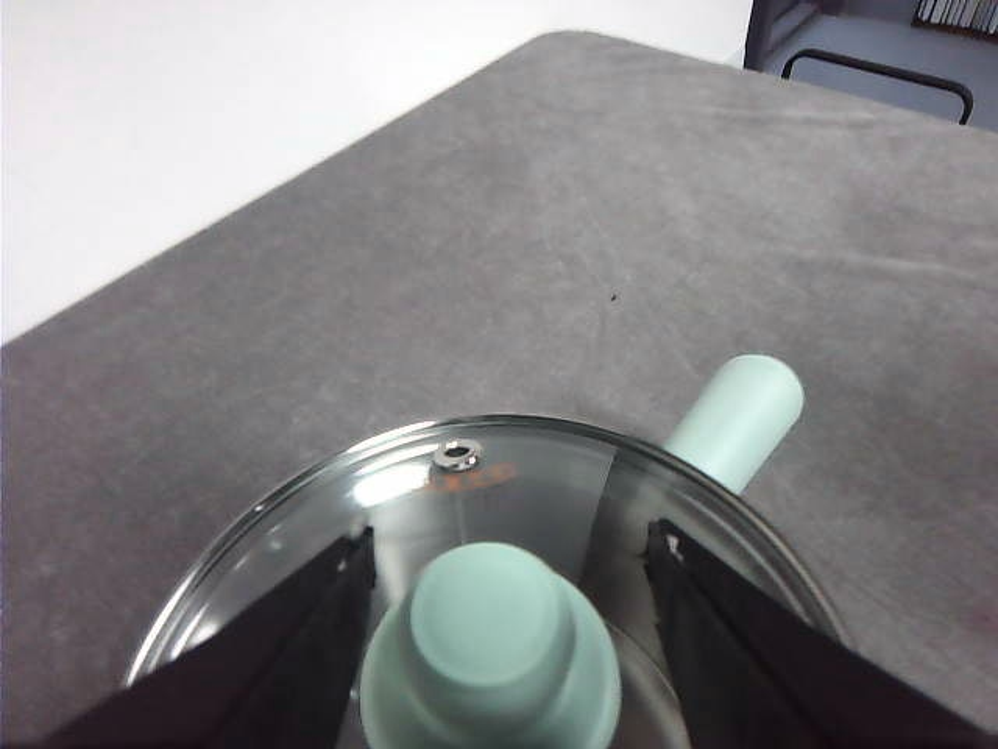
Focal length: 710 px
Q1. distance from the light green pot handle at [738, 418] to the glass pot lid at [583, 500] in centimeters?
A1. 6.6 centimetres

